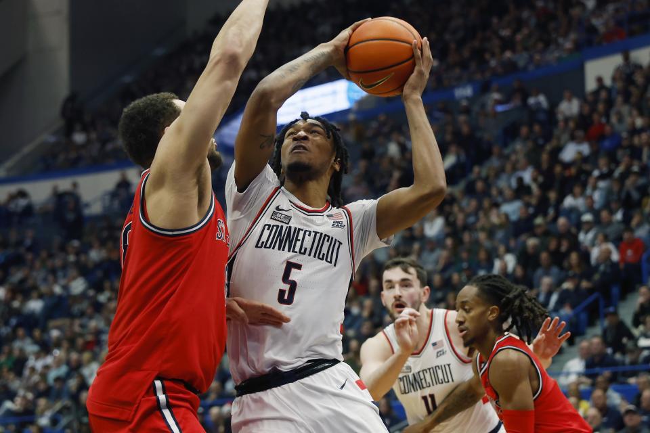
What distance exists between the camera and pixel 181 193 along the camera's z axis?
297 centimetres

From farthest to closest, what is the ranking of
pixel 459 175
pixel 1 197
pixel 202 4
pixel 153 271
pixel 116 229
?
pixel 202 4
pixel 1 197
pixel 116 229
pixel 459 175
pixel 153 271

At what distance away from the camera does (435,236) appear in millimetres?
14602

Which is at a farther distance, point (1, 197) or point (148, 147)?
point (1, 197)

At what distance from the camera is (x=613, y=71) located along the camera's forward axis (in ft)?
52.0

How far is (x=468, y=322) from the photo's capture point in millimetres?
4703

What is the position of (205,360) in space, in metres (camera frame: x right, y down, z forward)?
(-0.45, 0.55, 3.10)

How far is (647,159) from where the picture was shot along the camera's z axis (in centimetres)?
1249

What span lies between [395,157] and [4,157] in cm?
1530

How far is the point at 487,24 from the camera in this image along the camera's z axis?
2000 cm

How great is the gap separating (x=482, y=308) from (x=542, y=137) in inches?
435

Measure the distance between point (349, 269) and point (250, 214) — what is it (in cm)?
53

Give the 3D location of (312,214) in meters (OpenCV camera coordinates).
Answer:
(-0.06, -0.01, 3.83)

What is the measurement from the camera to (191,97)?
2.99 m

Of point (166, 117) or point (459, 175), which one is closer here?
point (166, 117)

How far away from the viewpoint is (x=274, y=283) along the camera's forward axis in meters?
3.63

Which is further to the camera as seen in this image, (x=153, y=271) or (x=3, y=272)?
(x=3, y=272)

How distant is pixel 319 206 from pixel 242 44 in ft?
3.43

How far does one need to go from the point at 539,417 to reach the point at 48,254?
1936cm

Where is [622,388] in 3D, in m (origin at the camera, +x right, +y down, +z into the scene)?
(3.20, 1.85, 8.78)

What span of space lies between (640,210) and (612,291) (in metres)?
1.59

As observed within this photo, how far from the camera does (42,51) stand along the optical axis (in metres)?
27.3

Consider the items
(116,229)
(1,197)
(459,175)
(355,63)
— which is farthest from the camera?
(1,197)
